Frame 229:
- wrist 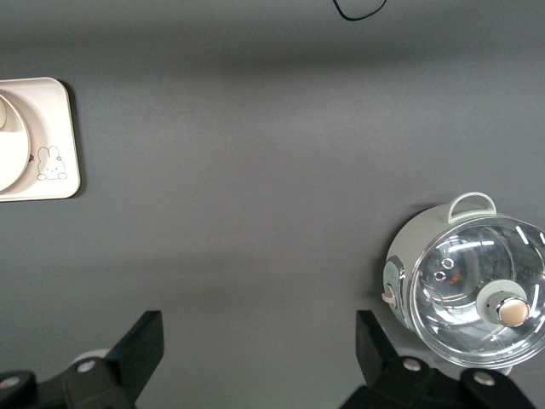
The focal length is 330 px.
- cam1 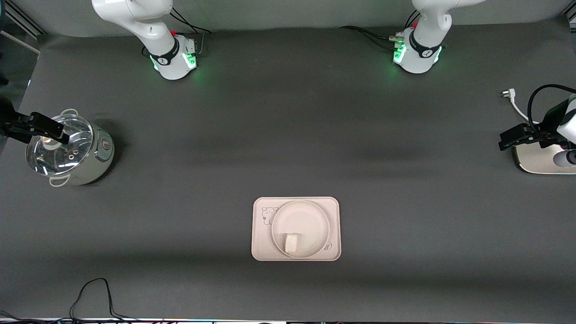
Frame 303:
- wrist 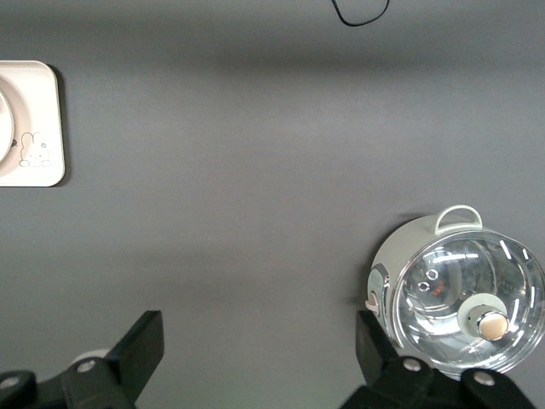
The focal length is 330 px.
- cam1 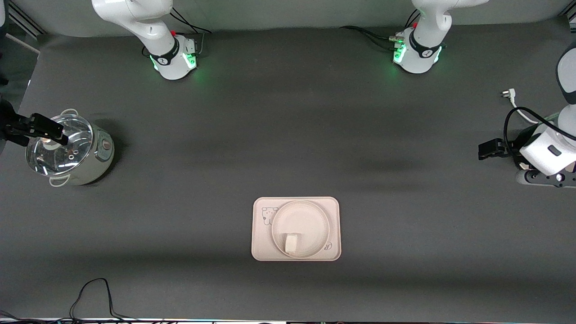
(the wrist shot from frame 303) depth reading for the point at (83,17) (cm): 57.2
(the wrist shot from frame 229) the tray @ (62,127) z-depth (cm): 61.2
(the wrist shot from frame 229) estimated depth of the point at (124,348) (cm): 11.9
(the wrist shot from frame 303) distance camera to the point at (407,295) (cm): 54.2
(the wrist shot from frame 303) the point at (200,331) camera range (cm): 65.4
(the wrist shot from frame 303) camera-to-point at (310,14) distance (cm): 56.7
